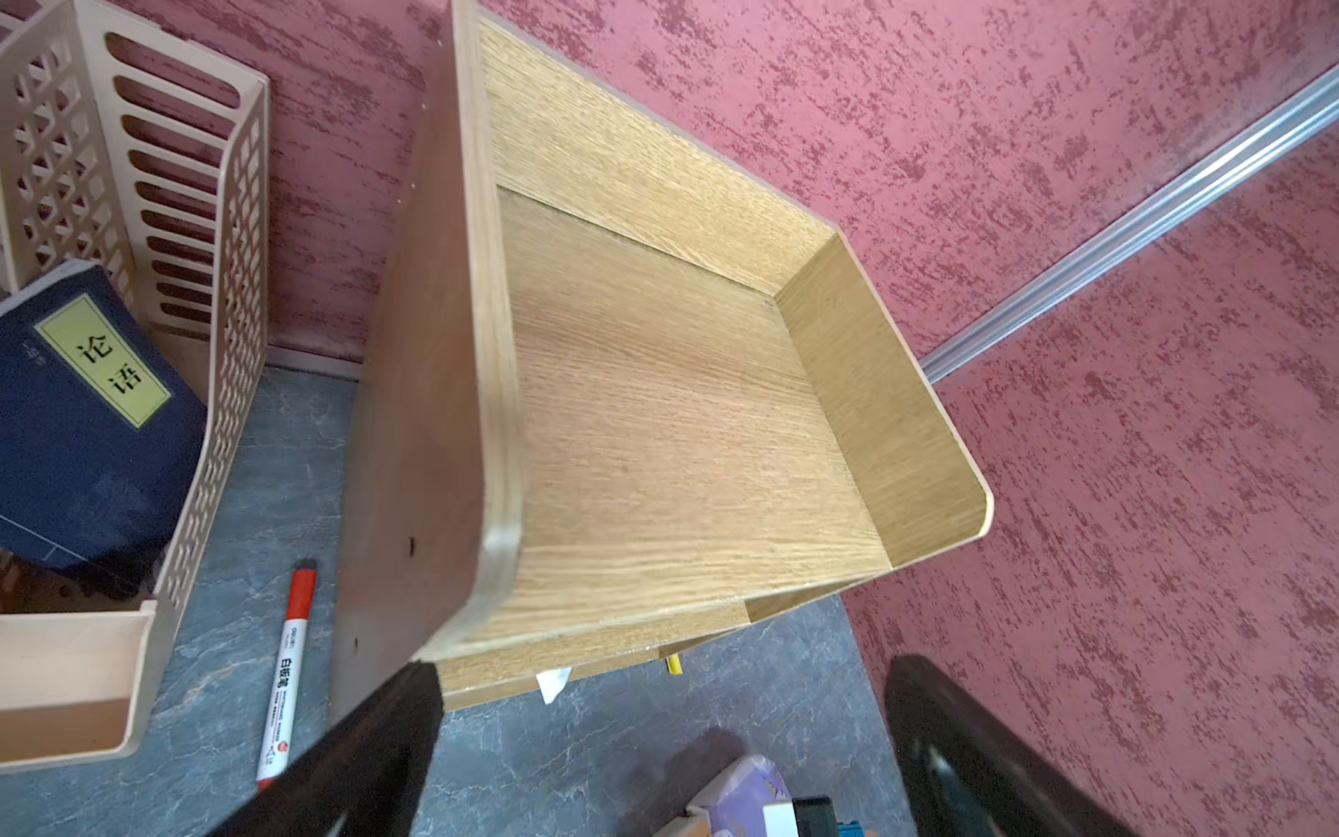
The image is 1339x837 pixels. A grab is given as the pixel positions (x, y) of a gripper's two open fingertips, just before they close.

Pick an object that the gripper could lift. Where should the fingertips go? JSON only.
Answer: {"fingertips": [[256, 670], [319, 662]]}

